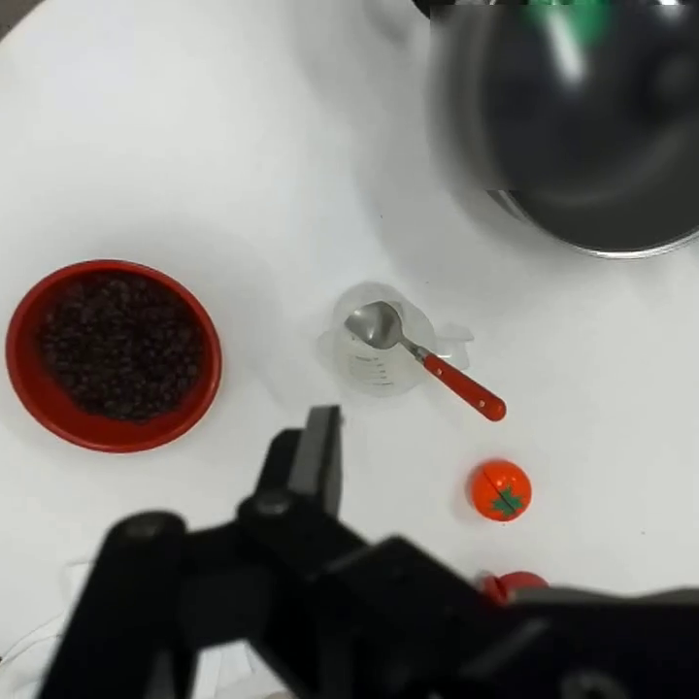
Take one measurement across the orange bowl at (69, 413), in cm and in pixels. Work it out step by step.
True size: about 15.9 cm
Edge pixels: (6, 356), (220, 356)
Apparent size = 220 - 6 = 214 px
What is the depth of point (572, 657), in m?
0.077
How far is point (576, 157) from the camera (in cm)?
61.3
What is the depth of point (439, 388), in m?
0.669
